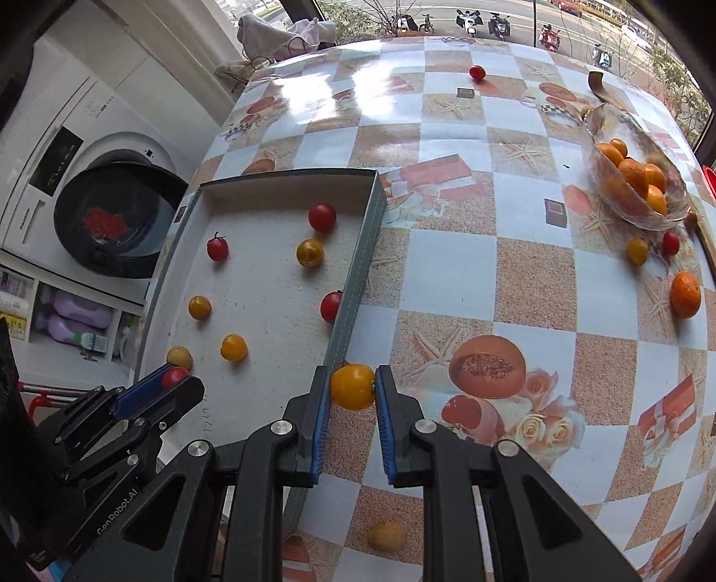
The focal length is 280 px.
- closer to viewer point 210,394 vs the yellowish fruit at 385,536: The yellowish fruit at 385,536
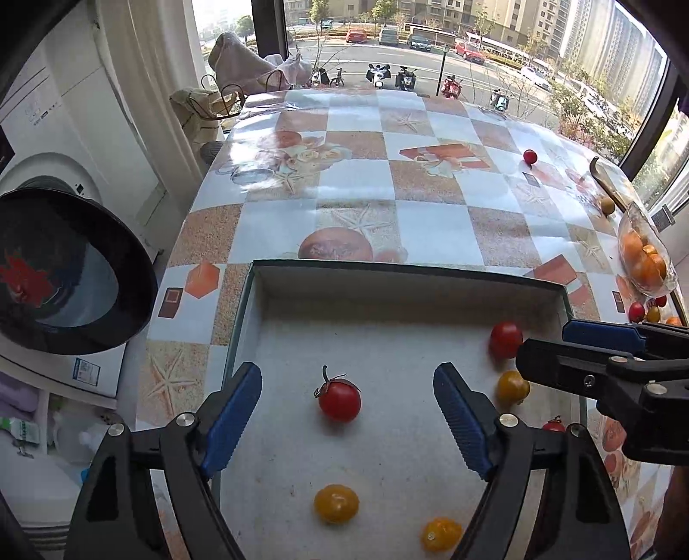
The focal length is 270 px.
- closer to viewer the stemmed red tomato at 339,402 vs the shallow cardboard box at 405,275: The stemmed red tomato
